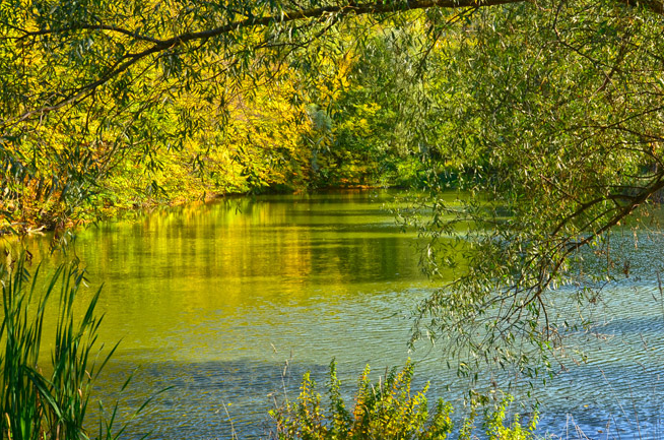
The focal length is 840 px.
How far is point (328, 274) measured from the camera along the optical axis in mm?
13516

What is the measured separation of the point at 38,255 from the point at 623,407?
11.4 m

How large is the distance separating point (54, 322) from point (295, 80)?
695 cm

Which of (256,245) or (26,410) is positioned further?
(256,245)

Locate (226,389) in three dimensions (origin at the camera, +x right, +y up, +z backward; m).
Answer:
(-0.91, -1.48, -7.38)

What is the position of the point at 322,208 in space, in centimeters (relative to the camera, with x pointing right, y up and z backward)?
(-30, 36, -2667)

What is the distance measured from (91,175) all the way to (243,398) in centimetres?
362

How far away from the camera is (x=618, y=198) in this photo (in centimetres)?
456

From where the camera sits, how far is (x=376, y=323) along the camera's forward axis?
9.96 meters

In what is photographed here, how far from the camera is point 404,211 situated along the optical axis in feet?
18.0

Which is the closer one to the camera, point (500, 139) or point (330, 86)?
point (500, 139)

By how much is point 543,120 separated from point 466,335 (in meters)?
1.33

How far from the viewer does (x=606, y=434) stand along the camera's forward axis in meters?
5.57

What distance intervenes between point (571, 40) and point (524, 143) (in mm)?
600

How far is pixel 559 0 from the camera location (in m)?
3.92

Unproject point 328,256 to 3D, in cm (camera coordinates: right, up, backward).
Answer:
(-6, -67, -1552)

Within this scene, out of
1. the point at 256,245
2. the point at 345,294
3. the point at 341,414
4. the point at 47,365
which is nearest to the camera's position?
the point at 341,414

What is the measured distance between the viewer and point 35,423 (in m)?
4.51

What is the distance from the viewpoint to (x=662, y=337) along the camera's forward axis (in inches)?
348

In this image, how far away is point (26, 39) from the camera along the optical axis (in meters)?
4.26

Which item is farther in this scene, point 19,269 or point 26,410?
point 26,410

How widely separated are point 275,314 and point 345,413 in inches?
249

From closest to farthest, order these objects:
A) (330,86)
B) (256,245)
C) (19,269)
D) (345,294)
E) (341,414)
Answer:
(19,269)
(341,414)
(330,86)
(345,294)
(256,245)
